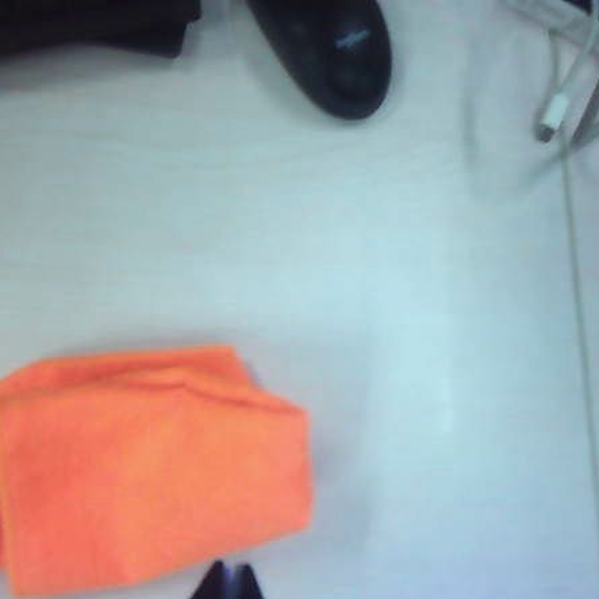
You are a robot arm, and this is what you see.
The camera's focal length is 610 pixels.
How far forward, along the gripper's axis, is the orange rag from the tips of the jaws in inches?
About 5.0in.
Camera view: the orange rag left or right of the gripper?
Left.
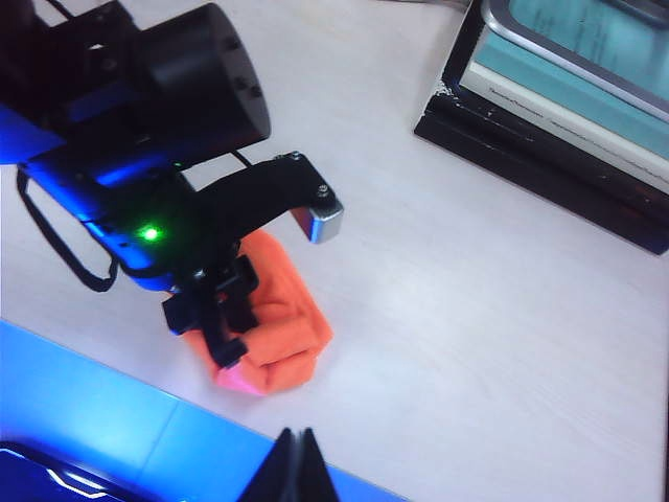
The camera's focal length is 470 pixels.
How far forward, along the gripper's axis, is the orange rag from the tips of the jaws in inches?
About 7.1in.
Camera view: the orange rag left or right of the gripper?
Left.
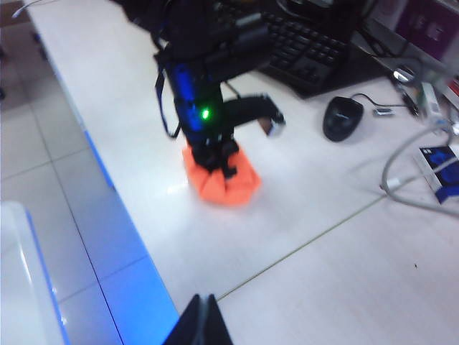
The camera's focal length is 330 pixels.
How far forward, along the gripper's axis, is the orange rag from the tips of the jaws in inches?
About 11.8in.
